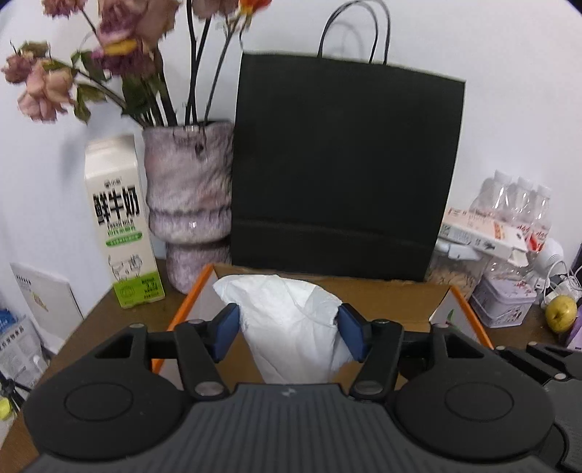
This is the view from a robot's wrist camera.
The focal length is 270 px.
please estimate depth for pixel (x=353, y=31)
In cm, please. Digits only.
28.9

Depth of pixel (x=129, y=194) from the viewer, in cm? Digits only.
28.1

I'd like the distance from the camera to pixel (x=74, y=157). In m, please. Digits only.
0.407

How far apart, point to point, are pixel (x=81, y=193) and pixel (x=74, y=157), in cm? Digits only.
7.8

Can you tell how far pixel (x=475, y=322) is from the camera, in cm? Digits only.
24.8

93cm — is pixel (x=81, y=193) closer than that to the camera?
yes

